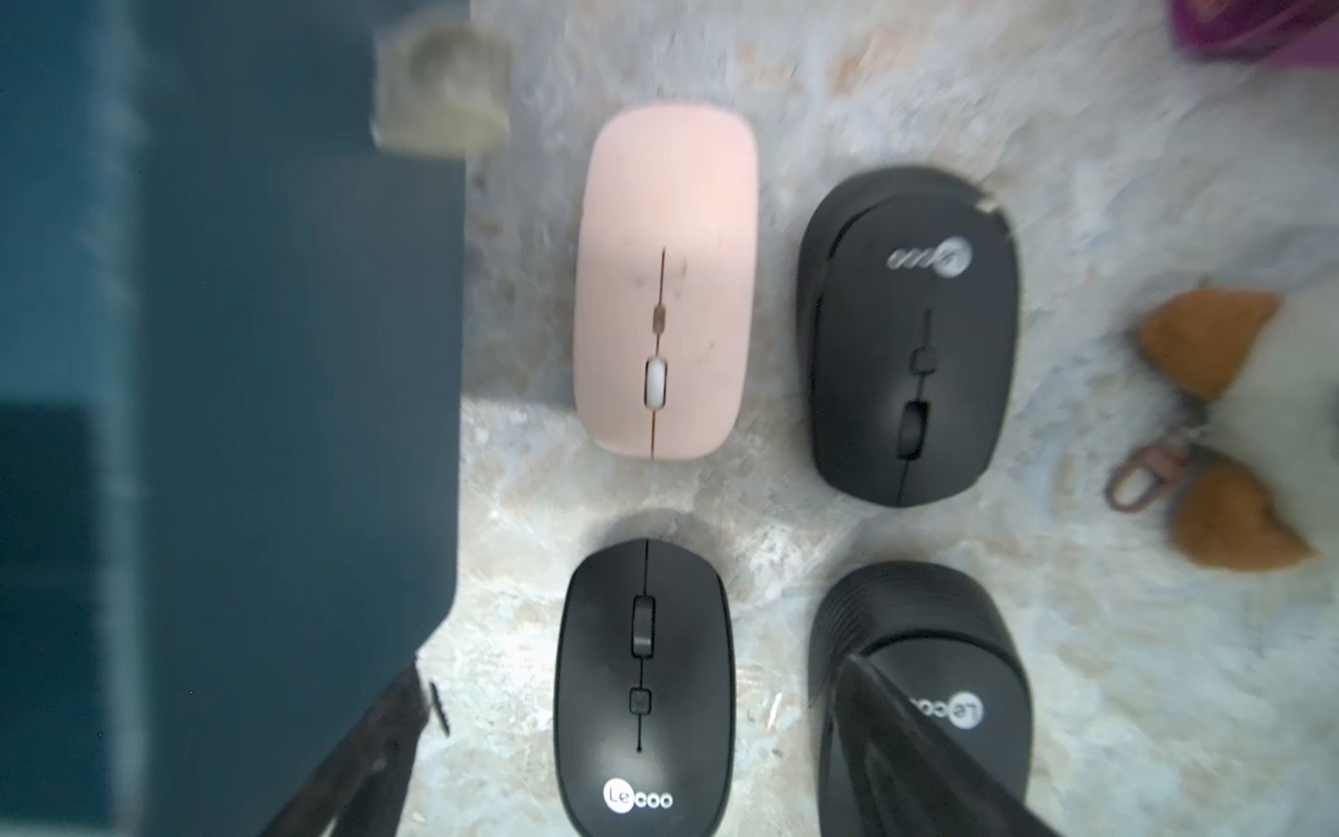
How much jaw opening does the pink mouse require (millimeters)? Answer in JSON. Answer: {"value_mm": 56}
